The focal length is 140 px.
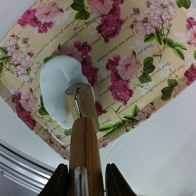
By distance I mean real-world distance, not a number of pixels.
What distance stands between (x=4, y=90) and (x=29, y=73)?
5.2 centimetres

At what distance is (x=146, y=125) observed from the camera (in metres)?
0.211

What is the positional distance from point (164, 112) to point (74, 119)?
0.139 meters

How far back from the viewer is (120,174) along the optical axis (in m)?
0.077

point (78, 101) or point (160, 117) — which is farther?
point (160, 117)

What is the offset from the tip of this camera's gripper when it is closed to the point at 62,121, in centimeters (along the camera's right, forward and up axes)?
(-3.9, 7.6, 2.2)

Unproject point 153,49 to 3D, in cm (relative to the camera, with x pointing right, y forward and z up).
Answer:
(7.5, 17.0, 6.3)

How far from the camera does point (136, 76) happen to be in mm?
182

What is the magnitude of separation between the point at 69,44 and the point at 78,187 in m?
0.157

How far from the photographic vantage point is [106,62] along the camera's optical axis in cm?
17.5

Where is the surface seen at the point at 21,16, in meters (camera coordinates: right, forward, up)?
(-0.102, 0.151, 0.113)

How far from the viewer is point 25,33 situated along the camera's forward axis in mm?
159

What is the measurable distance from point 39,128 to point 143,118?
0.157 metres

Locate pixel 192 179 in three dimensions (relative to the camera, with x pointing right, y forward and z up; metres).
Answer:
(0.256, 0.274, -0.213)

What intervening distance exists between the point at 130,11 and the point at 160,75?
0.096 meters

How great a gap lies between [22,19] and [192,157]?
0.399 m

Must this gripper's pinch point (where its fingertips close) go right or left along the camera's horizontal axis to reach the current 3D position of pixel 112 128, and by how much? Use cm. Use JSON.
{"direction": "right", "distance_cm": 2.6}

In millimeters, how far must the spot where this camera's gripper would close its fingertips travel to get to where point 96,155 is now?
10

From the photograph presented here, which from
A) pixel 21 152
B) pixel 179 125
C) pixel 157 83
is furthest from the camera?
pixel 21 152

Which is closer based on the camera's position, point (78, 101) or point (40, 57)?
point (78, 101)

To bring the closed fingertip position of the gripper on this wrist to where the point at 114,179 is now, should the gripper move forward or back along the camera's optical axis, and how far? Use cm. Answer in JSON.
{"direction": "back", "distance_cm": 2.1}

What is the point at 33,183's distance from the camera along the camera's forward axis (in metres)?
0.249

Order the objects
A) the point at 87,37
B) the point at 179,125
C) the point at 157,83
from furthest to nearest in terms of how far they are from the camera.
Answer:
the point at 179,125 > the point at 157,83 > the point at 87,37

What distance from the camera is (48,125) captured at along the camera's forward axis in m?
0.209

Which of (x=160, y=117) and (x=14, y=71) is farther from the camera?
(x=160, y=117)

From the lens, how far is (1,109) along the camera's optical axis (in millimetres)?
202

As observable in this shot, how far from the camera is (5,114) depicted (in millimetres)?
205
